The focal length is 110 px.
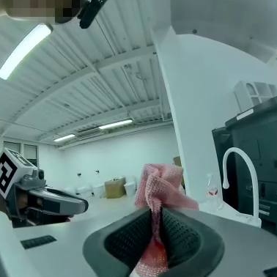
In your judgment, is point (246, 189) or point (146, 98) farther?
point (146, 98)

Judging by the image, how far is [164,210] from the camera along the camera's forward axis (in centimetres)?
8.3

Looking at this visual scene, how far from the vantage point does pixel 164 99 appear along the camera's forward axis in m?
2.938

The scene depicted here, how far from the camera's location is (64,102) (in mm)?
2771

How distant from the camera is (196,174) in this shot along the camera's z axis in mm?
666

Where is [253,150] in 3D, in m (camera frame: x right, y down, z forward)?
(0.683, 0.056, 0.450)

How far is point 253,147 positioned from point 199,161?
14.53 inches

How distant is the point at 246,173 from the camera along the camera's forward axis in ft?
1.635

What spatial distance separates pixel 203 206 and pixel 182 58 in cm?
124.5

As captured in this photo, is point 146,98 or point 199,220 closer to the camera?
point 199,220

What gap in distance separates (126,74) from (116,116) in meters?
1.637

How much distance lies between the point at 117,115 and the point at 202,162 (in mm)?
3243

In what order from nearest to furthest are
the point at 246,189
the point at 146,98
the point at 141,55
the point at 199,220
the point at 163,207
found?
the point at 199,220 → the point at 163,207 → the point at 246,189 → the point at 141,55 → the point at 146,98

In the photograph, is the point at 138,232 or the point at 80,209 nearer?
the point at 138,232

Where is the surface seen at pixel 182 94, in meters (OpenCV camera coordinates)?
(0.338, -0.352, 0.804)

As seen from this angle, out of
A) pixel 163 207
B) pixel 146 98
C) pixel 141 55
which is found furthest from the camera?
pixel 146 98

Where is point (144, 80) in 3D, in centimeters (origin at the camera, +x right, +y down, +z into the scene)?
(11.3, -135.6, 245.3)

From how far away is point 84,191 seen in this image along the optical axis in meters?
4.405

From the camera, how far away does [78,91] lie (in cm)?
248.6

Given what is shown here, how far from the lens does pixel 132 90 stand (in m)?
2.789

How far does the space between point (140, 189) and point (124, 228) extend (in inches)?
1.74

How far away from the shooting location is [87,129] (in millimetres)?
4393

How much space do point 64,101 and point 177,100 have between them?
3.047 metres
